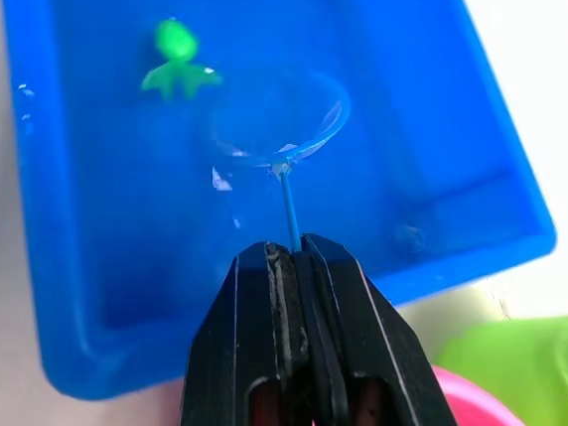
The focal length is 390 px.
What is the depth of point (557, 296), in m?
0.276
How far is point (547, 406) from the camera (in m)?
0.161
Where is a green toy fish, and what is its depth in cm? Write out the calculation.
Location: (177, 43)
Endpoints: (141, 85), (197, 48)
Span in the image = √((197 − 141)² + (85 − 48)²) = 67 px
True span ≈ 3.3 cm
Depth = focal length × true span ÷ span in the image = 390 × 3.3 ÷ 67 = 19.2 cm
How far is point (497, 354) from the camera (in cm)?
18.7
